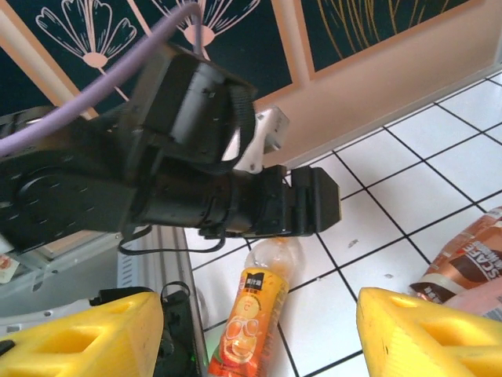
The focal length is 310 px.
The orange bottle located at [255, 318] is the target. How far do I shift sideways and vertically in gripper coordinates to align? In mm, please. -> 2 millimetres to the right, then 205 millimetres down
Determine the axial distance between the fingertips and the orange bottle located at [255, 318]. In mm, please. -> 175 millimetres
